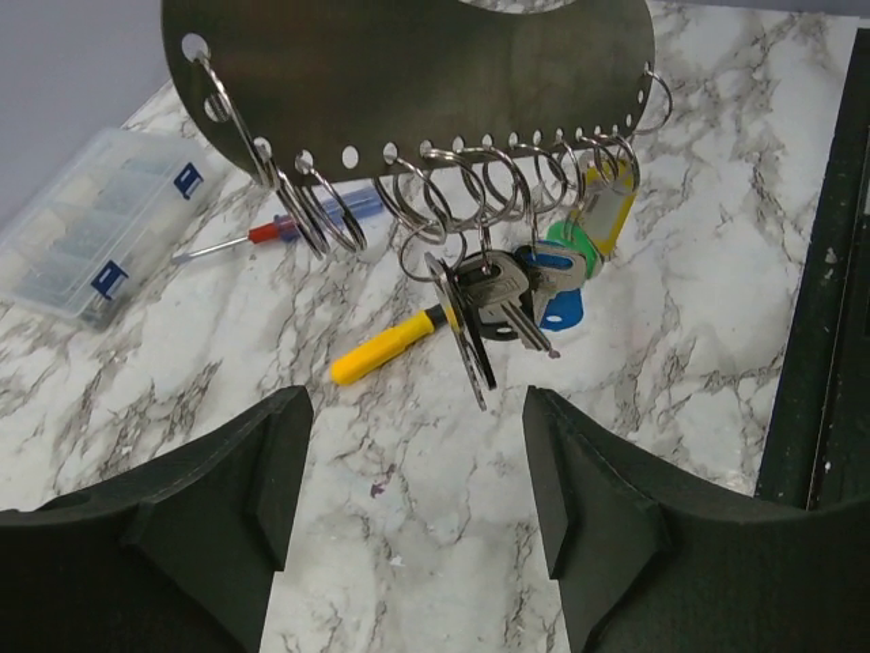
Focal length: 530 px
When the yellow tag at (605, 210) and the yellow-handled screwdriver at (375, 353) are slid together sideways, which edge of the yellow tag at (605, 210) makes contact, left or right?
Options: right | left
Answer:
left
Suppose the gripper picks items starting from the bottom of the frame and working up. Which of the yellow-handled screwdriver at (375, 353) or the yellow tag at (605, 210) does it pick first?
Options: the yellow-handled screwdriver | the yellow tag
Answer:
the yellow-handled screwdriver
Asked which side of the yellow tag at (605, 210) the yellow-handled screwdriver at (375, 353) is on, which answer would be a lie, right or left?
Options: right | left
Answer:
right
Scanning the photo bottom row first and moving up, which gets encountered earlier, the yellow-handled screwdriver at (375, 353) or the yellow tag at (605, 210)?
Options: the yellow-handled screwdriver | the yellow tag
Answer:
the yellow-handled screwdriver
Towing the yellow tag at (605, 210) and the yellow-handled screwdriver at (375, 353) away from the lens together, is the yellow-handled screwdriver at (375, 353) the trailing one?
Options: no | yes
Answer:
no
